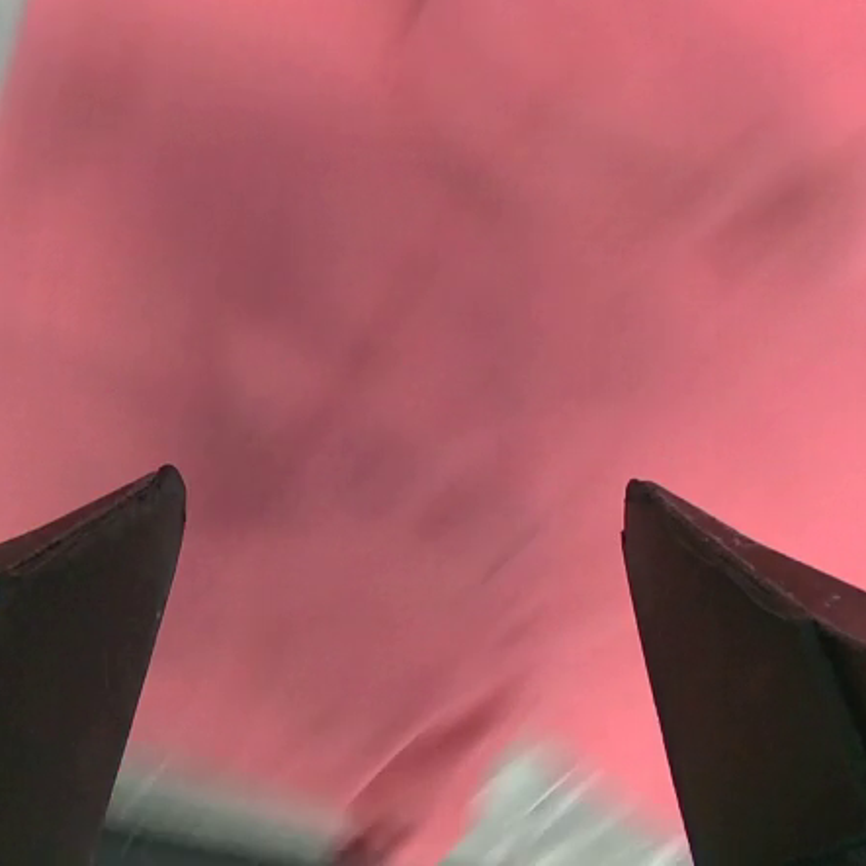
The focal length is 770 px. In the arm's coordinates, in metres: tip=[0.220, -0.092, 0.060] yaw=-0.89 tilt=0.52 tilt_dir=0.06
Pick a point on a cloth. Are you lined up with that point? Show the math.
Cloth: at (419, 235)
Spot straight below the gripper: (348, 390)
Error right in the picture: about 0.018 m
Error up in the picture: about 0.038 m
Picture right, in the arm's axes = (cos(yaw), sin(yaw)) = (cos(-0.89), sin(-0.89)) = (0.629, -0.777)
Picture up, in the arm's axes = (-sin(yaw), cos(yaw)) = (0.777, 0.629)
Move = error right * picture right + error up * picture up = 0.018 * (0.629, -0.777) + 0.038 * (0.777, 0.629) = (0.041, 0.010) m
Target = tip + move = (0.220, -0.092) + (0.041, 0.010) = (0.261, -0.082) m
Length of the move = sqrt(0.041^2 + 0.010^2) = 0.042 m
Lined up (within 0.02 m)? 0.042 >= 0.02, so no
